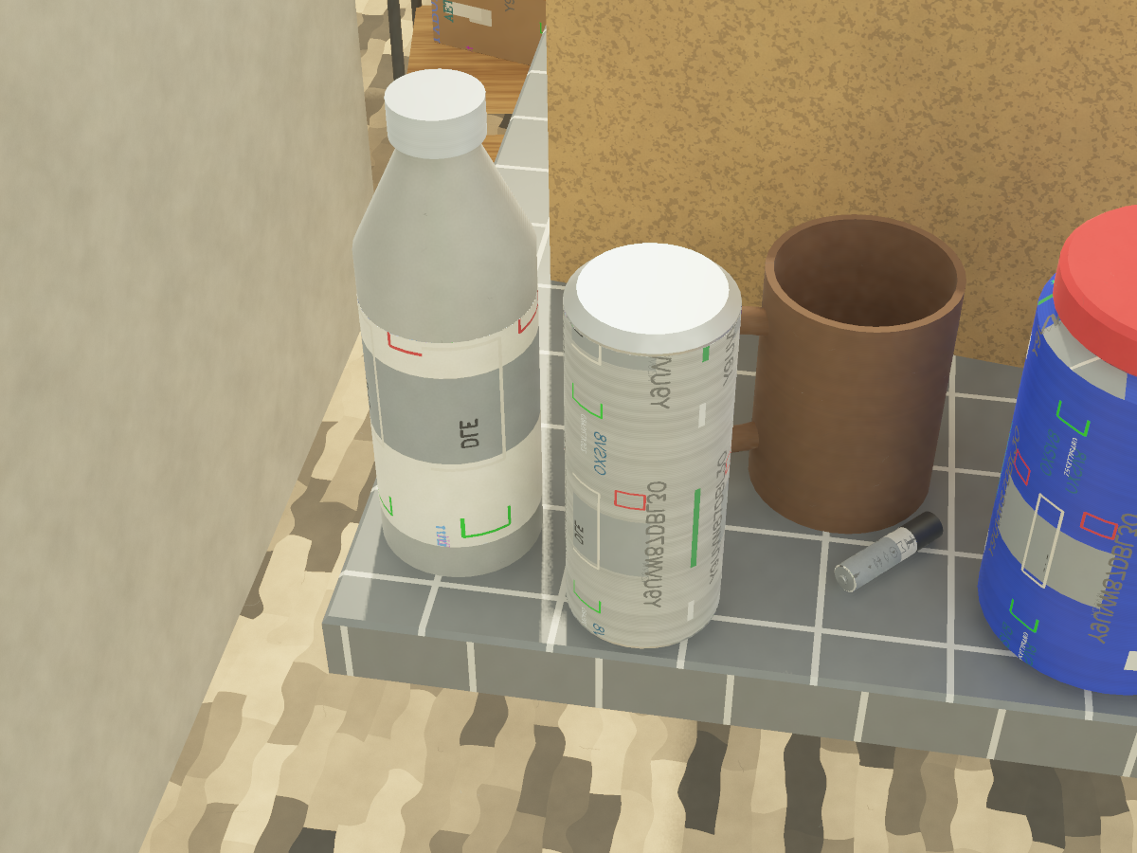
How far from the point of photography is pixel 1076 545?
20.54 inches

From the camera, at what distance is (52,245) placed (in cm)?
110.8

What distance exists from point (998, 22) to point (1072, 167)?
0.208ft

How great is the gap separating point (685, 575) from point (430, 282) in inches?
4.95

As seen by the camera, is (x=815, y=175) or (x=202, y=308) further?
(x=202, y=308)

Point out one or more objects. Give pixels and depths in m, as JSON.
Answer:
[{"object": "can", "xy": [647, 440], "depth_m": 0.511}, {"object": "bottle", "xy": [450, 336], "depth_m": 0.533}]

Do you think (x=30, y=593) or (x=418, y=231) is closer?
(x=418, y=231)

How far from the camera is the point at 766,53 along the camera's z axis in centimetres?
63.4

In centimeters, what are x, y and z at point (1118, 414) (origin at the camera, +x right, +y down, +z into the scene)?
(15.6, -0.3, 48.6)

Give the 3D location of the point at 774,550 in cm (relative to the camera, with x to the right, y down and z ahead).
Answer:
(7.4, 4.4, 61.2)

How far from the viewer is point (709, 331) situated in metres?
0.494

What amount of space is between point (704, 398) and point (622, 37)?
0.200 m

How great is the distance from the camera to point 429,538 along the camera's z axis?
23.34 inches

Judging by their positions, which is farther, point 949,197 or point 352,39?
point 352,39

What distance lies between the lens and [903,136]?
638 millimetres

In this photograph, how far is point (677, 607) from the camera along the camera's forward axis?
56.2 centimetres

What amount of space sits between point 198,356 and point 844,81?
0.867 meters

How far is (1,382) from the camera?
1057 mm
